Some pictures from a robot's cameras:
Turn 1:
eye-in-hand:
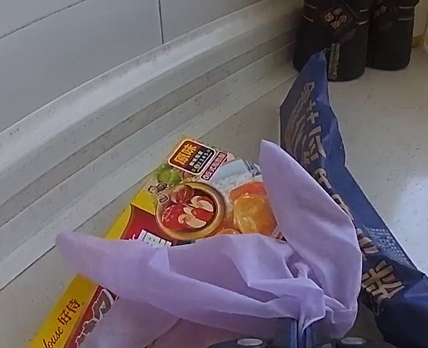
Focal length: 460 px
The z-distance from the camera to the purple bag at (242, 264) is 14 cm.
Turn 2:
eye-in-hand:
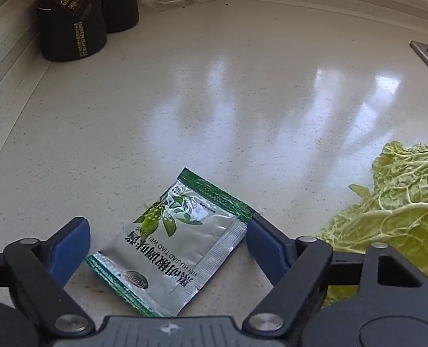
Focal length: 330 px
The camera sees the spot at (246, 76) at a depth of 25 cm.
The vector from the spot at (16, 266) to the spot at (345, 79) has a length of 28 cm.
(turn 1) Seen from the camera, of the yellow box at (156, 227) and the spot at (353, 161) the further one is the spot at (353, 161).
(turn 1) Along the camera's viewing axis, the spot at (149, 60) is 28 cm out.
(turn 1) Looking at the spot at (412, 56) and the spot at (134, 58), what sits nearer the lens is the spot at (134, 58).
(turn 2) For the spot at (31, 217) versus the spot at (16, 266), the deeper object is the spot at (31, 217).
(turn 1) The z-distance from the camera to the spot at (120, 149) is 28 cm.
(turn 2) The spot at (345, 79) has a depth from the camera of 27 cm.
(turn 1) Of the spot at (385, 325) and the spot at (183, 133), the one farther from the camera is the spot at (183, 133).
